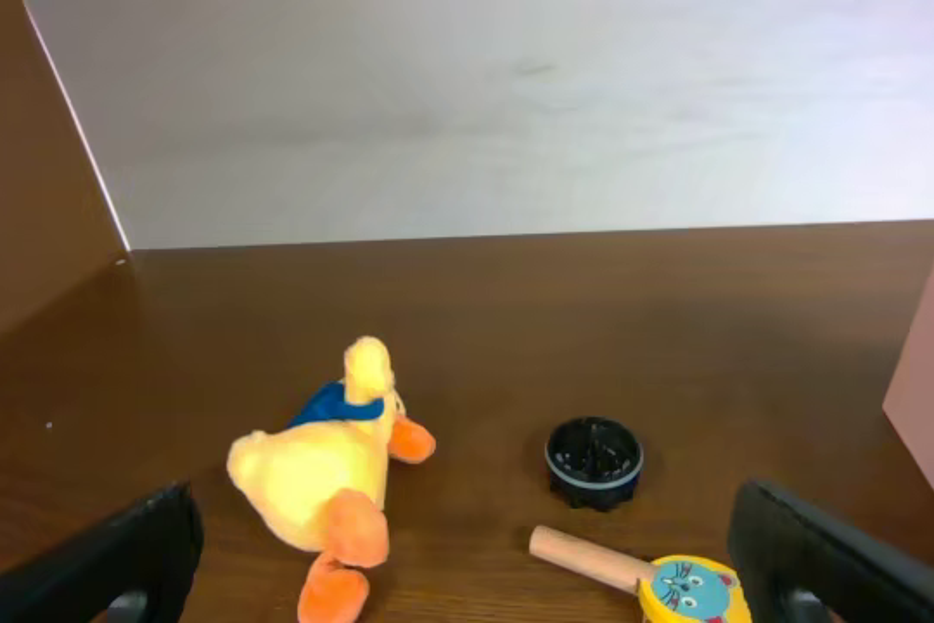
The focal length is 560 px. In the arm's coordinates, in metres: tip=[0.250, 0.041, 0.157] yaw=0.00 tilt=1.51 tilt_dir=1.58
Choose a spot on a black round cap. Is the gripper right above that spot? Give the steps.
Black round cap: at (594, 462)
Where the gripper would land: below the image
Gap right in the image ≈ 0.054 m
Gap up in the image ≈ 0.156 m
Image right, in the arm's axes = (cos(yaw), sin(yaw)) = (cos(0.00), sin(0.00)) = (1.000, 0.000)
Image up, in the arm's axes = (-sin(yaw), cos(yaw)) = (0.000, 1.000)
Move = gap right × image right + gap up × image up = 0.054 × (1.000, 0.000) + 0.156 × (0.000, 1.000) = (0.054, 0.156) m
New position = tip + move = (0.250, 0.041) + (0.054, 0.156) = (0.304, 0.197) m
Distance to move = √(0.054² + 0.156²) = 0.165 m
Lined up (within 0.02 m)? 0.165 ≥ 0.02, so no
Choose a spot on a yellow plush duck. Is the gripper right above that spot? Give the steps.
Yellow plush duck: at (329, 476)
Where the gripper would land: below the image
Gap right in the image ≈ -0.078 m
Gap up in the image ≈ 0.127 m
Image right, in the arm's axes = (cos(yaw), sin(yaw)) = (cos(0.00), sin(0.00)) = (1.000, 0.000)
Image up, in the arm's axes = (-sin(yaw), cos(yaw)) = (0.000, 1.000)
Move = gap right × image right + gap up × image up = -0.078 × (1.000, 0.000) + 0.127 × (0.000, 1.000) = (-0.078, 0.127) m
New position = tip + move = (0.250, 0.041) + (-0.078, 0.127) = (0.172, 0.168) m
Distance to move = √((-0.078)² + 0.127²) = 0.149 m
Lined up (within 0.02 m)? 0.149 ≥ 0.02, so no
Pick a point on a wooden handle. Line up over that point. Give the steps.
Wooden handle: at (588, 558)
Where the gripper would land: below the image
Gap right in the image ≈ 0.042 m
Gap up in the image ≈ 0.104 m
Image right, in the arm's axes = (cos(yaw), sin(yaw)) = (cos(0.00), sin(0.00)) = (1.000, 0.000)
Image up, in the arm's axes = (-sin(yaw), cos(yaw)) = (0.000, 1.000)
Move = gap right × image right + gap up × image up = 0.042 × (1.000, 0.000) + 0.104 × (0.000, 1.000) = (0.042, 0.104) m
New position = tip + move = (0.250, 0.041) + (0.042, 0.104) = (0.292, 0.145) m
Distance to move = √(0.042² + 0.104²) = 0.112 m
Lined up before the move (within 0.02 m)? 0.112 ≥ 0.02, so no
